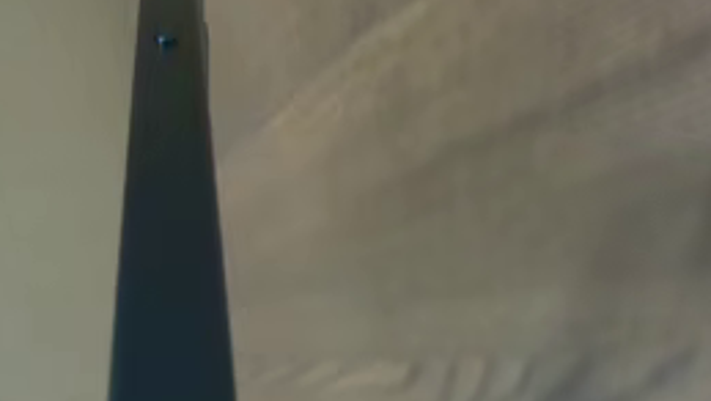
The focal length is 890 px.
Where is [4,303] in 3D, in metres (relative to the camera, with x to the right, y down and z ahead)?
(-0.343, 0.100, 0.826)

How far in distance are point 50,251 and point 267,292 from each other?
12.73 inches

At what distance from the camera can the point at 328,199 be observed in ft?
1.703

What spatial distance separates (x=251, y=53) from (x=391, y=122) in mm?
189

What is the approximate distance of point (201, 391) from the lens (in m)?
0.078

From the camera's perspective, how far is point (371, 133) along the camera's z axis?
459mm

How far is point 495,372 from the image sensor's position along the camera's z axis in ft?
1.275

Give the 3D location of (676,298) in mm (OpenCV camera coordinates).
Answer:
(97, 31, 294)

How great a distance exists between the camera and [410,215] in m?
0.436

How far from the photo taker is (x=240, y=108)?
2.067 ft

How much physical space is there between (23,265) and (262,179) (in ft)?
1.173

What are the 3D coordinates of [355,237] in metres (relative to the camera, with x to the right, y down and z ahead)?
(-0.002, 0.021, 0.492)

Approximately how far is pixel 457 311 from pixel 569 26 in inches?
5.57

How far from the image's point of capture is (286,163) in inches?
22.39

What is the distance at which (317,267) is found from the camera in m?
0.546

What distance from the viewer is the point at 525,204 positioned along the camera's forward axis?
13.98 inches
